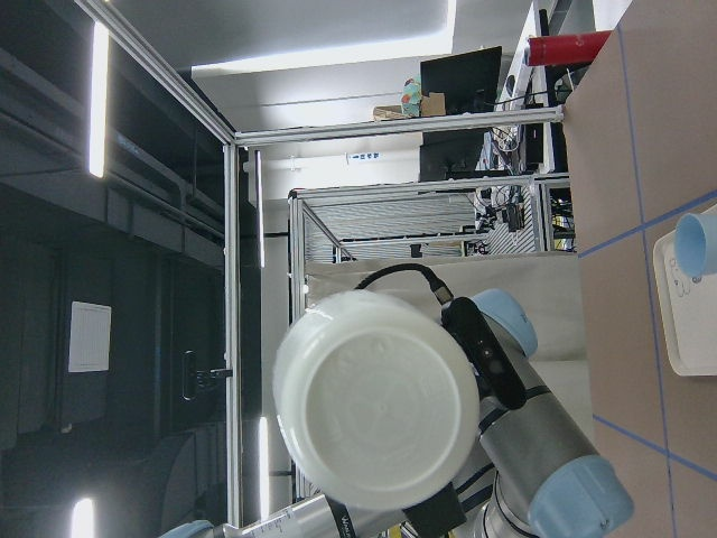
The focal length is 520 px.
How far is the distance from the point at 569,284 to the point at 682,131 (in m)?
1.149

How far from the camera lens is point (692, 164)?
2.493 feet

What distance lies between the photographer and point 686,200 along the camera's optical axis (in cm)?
78.4

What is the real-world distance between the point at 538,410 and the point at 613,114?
0.814 meters

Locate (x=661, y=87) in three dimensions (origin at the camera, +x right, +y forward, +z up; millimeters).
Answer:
(490, 838, 291)

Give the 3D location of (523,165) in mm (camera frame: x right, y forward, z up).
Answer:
(667, 2108, 415)

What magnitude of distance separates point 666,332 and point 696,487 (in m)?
0.240

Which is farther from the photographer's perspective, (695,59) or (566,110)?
(566,110)

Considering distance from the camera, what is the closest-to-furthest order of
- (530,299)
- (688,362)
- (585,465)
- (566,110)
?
(585,465) < (688,362) < (566,110) < (530,299)

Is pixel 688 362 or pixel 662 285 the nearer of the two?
pixel 688 362

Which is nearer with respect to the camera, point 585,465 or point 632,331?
point 585,465

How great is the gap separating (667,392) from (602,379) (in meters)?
0.326

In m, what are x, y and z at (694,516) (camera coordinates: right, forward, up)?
(0.525, 0.808, -0.391)

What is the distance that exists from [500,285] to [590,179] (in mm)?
750

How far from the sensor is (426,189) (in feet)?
6.991

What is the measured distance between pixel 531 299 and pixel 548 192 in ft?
1.386

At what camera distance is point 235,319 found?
140.3cm

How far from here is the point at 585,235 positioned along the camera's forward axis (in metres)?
1.260

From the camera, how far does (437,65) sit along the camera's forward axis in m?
2.089

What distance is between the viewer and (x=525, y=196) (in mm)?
2062

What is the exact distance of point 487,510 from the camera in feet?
1.616

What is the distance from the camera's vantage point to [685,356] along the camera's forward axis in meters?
0.805

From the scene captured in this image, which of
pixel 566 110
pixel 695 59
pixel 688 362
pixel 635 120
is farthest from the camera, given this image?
pixel 566 110
